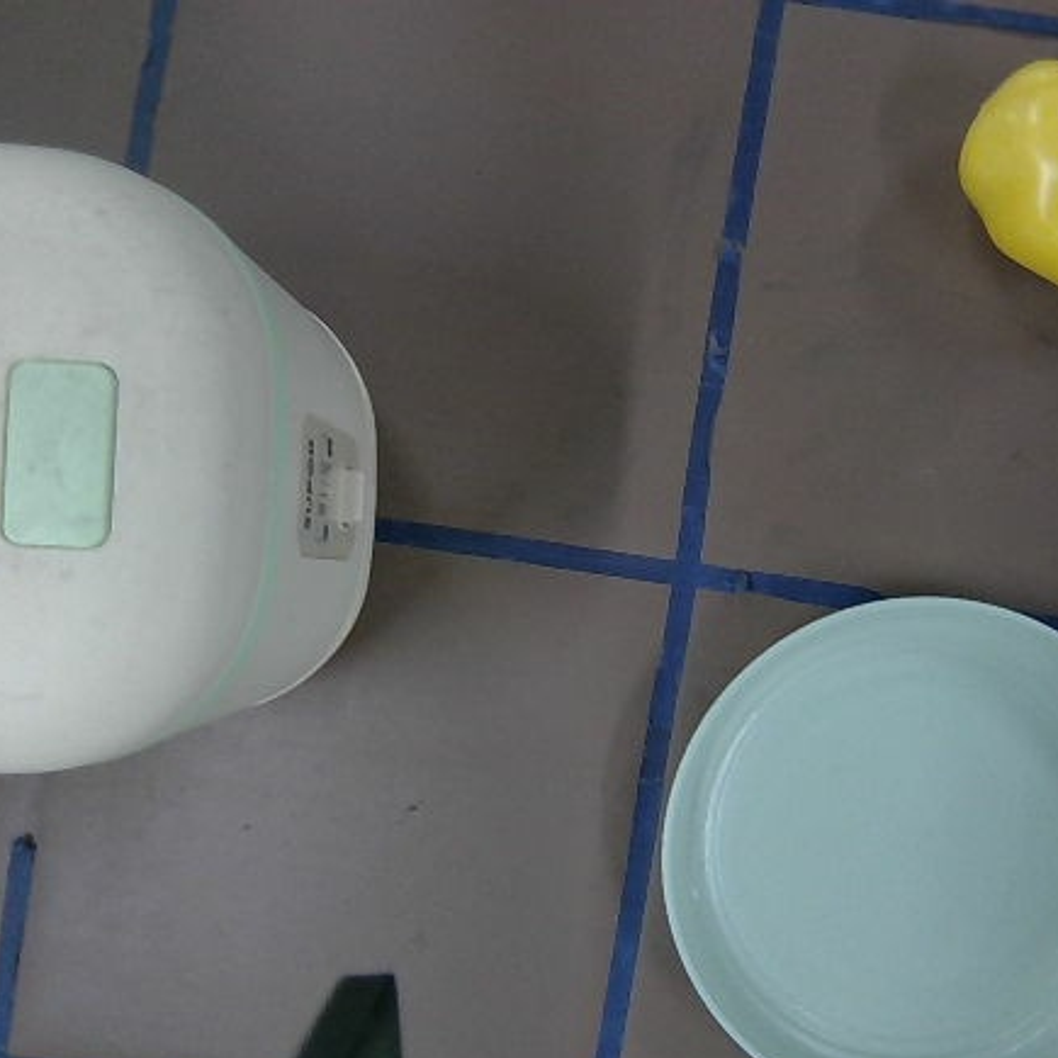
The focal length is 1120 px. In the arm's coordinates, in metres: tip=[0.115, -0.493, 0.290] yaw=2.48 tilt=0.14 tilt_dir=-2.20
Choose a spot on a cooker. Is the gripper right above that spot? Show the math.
Cooker: at (86, 465)
Going straight down, the gripper lands at: (691, 769)
Offset right in the image ≈ -0.148 m
Offset up in the image ≈ 0.095 m
Image right, in the arm's axes = (cos(yaw), sin(yaw)) = (cos(2.48), sin(2.48)) = (-0.789, 0.614)
Image up, in the arm's axes = (-sin(yaw), cos(yaw)) = (-0.614, -0.789)
Move = offset right × image right + offset up × image up = -0.148 × (-0.789, 0.614) + 0.095 × (-0.614, -0.789) = (0.058, -0.166) m
New position = tip + move = (0.115, -0.493) + (0.058, -0.166) = (0.173, -0.659) m
Distance to move = √(0.058² + (-0.166)²) = 0.176 m
Lined up (within 0.02 m)? 0.176 ≥ 0.02, so no
